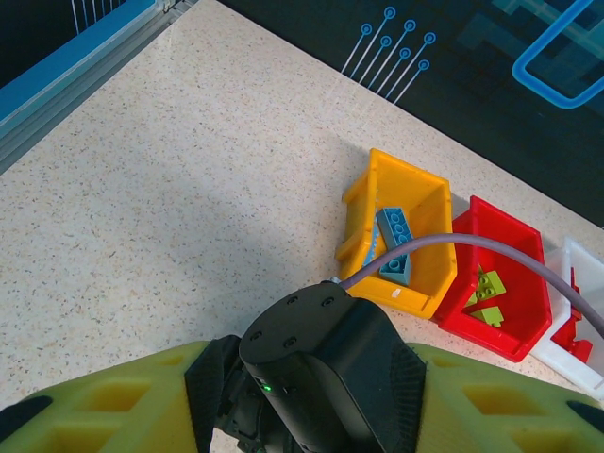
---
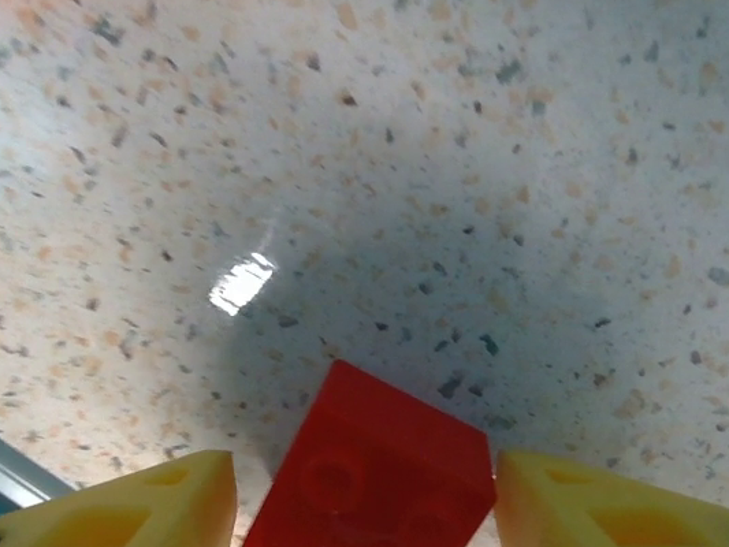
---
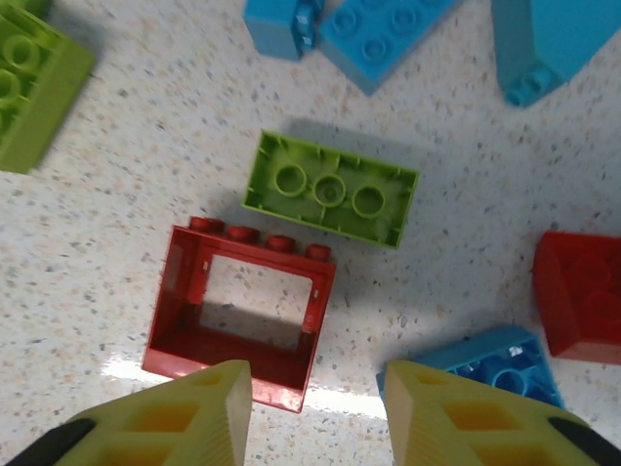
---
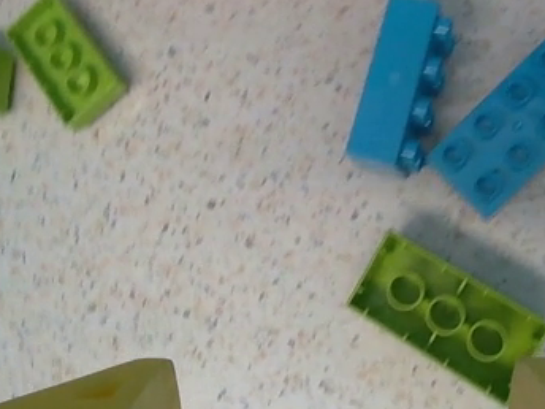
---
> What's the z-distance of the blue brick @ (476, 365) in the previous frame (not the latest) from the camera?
6.0in.
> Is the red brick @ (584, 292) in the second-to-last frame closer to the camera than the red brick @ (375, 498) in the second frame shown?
No.
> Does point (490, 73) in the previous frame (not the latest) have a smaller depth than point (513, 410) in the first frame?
No.
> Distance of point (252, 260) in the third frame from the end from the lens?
3.8in.
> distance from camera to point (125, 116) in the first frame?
17.4in.
